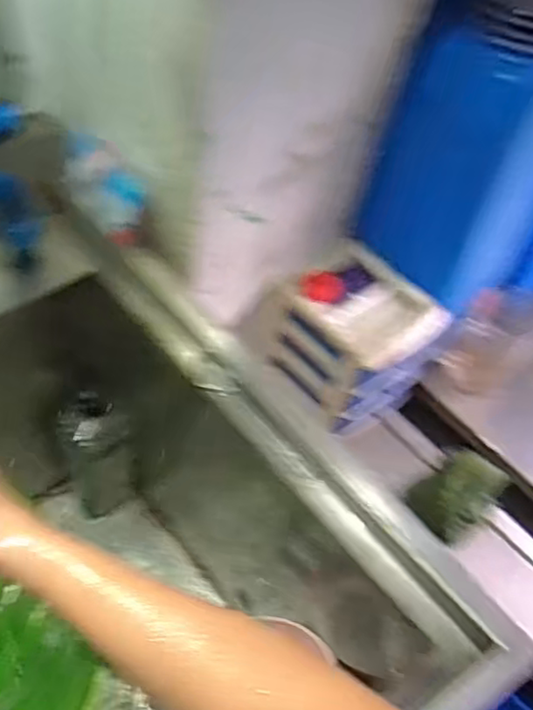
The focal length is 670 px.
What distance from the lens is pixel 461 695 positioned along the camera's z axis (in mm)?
474

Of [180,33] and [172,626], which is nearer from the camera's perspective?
[172,626]

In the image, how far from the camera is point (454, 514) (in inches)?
31.12

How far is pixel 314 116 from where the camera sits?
0.717 metres

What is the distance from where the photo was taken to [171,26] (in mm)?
588

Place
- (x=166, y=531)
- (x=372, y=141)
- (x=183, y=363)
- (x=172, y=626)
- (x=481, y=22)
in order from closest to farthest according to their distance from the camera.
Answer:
(x=172, y=626) → (x=183, y=363) → (x=481, y=22) → (x=372, y=141) → (x=166, y=531)

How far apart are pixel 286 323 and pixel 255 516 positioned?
31.8 centimetres

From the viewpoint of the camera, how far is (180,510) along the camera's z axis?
3.126 ft

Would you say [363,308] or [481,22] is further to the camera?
[363,308]

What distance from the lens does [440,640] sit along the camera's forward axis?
533 mm

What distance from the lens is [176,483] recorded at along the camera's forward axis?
94.7cm

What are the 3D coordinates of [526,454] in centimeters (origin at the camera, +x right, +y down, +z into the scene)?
(45.3, 19.2, 125.1)

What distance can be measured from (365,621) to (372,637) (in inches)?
0.79

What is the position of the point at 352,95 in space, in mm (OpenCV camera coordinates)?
(75, -233, 733)

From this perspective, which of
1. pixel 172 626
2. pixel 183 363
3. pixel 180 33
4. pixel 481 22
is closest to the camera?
pixel 172 626

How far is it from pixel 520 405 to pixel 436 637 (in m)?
0.787

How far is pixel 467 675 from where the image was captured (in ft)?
1.607

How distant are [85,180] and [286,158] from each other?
7.93 inches

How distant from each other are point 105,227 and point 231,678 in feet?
1.701

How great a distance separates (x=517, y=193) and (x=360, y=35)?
0.893 ft

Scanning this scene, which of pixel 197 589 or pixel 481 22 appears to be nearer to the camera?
pixel 481 22

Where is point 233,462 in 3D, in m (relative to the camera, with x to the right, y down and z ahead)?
(-0.050, 0.165, 0.985)

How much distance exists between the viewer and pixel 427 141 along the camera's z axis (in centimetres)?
82.2
